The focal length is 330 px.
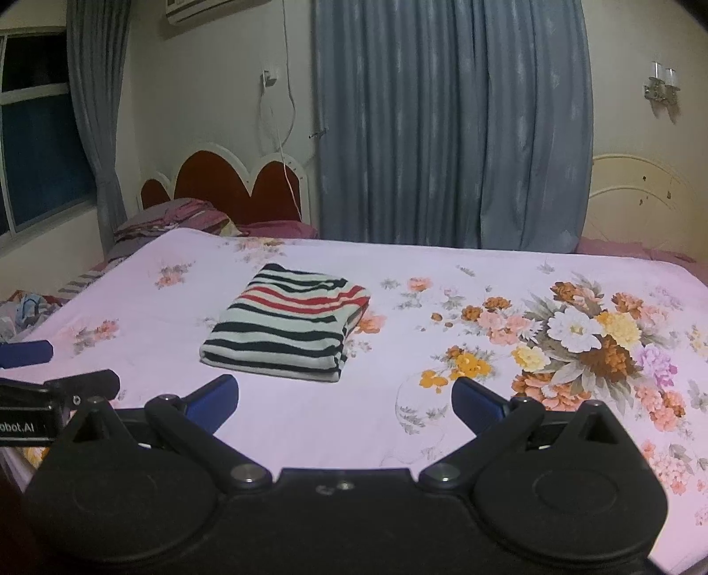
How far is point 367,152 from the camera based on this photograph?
1718 millimetres

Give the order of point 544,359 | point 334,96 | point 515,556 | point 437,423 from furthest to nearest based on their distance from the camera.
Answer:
point 334,96, point 544,359, point 437,423, point 515,556

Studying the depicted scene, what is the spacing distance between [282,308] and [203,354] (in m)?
0.147

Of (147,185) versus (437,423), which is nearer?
(437,423)

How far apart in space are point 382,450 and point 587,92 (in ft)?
6.657

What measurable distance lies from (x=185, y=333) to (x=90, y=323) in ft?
0.906

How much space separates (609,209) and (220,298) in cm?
216.0

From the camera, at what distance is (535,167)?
56.33 inches

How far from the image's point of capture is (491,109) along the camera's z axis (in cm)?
139.3

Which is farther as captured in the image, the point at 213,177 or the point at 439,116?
the point at 213,177

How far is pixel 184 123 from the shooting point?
1.844 m

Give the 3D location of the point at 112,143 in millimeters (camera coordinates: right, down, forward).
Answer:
(-1627, -1099, 1698)

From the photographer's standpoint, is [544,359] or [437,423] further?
[544,359]

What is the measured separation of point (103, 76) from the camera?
1.343 metres

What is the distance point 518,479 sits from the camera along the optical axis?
49 mm

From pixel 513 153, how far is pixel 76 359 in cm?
192.6

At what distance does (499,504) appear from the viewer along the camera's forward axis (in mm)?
44

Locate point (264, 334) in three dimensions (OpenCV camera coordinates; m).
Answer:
(-0.114, 0.050, 0.463)

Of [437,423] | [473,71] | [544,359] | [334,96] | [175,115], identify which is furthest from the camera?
[175,115]

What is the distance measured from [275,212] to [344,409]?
1792mm

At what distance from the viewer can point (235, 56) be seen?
160.5 cm

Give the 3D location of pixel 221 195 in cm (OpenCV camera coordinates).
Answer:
(-80.9, -68.8, 199.3)

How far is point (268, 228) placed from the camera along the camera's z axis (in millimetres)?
1950
